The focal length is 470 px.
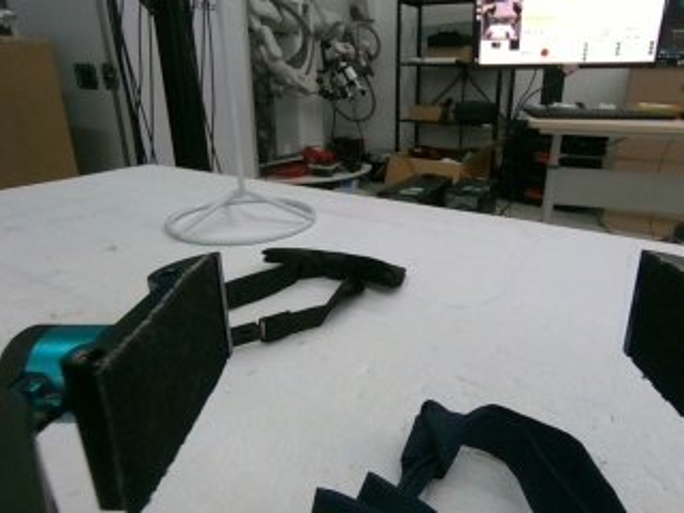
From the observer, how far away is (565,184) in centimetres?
175.1

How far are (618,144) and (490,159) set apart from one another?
0.759 metres

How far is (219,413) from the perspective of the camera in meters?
0.200

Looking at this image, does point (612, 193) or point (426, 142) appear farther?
point (426, 142)

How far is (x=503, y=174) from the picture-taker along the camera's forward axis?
2.782 meters

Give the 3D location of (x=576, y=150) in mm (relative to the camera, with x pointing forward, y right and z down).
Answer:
(2341, 1228, -556)

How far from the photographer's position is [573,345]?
0.235 metres

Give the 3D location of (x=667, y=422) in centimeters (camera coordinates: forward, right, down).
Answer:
(18.0, 13.4, 6.8)

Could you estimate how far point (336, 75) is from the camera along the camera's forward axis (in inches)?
124.01

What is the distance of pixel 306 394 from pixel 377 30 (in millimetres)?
3593

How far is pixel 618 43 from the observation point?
1.472 metres

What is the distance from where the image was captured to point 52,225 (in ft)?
1.488

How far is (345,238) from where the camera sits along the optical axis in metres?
0.400

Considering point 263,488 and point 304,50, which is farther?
point 304,50

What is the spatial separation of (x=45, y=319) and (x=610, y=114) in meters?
1.534

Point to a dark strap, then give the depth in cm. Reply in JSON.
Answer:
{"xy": [492, 449], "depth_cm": 16.5}

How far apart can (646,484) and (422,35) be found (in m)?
3.503

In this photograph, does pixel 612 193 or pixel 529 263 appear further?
pixel 612 193
